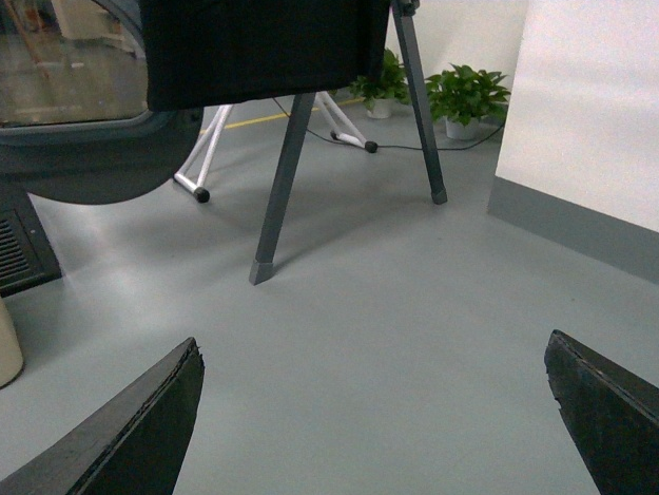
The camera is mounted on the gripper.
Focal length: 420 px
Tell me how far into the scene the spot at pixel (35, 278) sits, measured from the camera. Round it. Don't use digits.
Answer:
one hundred two centimetres
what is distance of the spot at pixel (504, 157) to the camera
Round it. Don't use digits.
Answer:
one hundred twenty-five centimetres
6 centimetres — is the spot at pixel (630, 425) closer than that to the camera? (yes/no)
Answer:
no
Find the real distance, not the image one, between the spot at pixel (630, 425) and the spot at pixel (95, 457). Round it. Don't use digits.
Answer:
nine centimetres
